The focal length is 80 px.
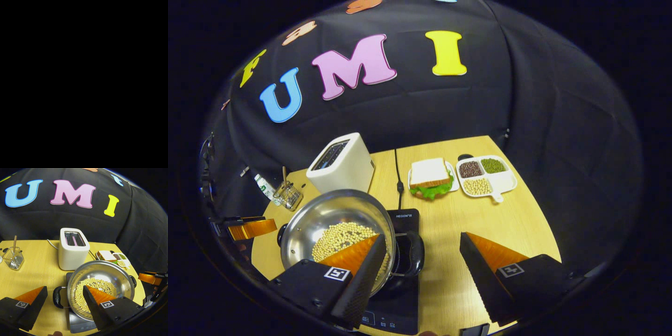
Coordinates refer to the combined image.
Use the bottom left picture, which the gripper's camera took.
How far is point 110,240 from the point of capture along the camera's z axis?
0.95 meters

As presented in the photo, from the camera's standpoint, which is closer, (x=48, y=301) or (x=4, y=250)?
(x=48, y=301)

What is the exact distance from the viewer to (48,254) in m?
0.43

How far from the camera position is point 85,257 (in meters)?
0.34

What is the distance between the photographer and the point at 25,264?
1.040 ft

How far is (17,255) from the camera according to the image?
0.26 meters

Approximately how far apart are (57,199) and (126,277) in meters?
0.73

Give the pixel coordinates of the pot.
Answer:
(56, 297)

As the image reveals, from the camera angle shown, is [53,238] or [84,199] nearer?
[84,199]

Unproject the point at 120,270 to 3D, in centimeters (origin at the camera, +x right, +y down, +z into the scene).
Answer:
(17.6, 9.0, 31.0)

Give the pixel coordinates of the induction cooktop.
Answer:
[79, 324]

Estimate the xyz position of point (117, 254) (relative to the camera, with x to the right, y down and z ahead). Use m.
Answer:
(0.290, 0.019, 0.600)

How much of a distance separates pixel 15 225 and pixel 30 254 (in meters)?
0.39

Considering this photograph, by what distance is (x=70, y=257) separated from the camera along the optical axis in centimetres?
31.3

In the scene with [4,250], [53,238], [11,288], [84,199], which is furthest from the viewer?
[53,238]

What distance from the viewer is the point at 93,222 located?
0.69 metres

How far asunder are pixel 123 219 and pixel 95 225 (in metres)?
0.45

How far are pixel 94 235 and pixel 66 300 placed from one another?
734mm

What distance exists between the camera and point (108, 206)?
23.80 inches
